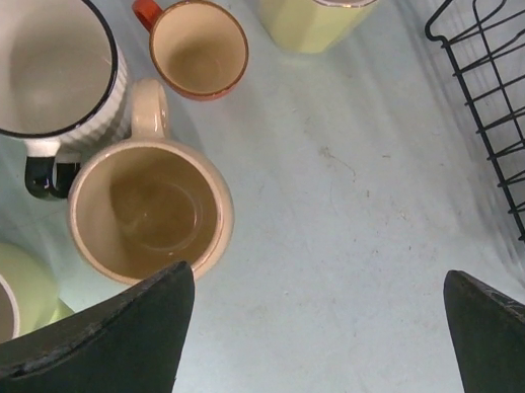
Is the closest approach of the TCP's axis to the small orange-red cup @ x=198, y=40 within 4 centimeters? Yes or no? no
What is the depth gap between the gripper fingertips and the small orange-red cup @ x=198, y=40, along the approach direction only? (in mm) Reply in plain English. Depth-wise, along the approach, the small orange-red cup @ x=198, y=40 lies in front of the fingers by 230 millimeters.
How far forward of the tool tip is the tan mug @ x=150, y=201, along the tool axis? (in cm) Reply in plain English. In the pointing direction, the distance still to close between the jaws and the tan mug @ x=150, y=201 is 14.5 centimeters.
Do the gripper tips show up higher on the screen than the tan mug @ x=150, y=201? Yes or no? No.
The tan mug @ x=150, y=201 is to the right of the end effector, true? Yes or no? no
